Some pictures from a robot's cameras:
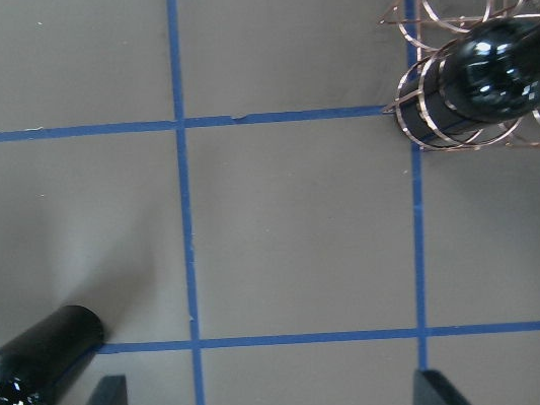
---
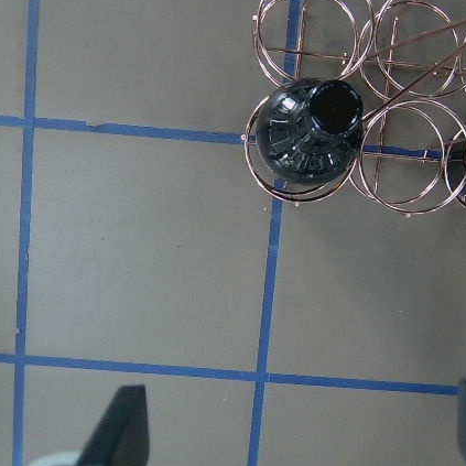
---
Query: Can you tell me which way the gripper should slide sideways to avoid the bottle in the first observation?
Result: right
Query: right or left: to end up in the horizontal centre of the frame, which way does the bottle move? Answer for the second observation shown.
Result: left
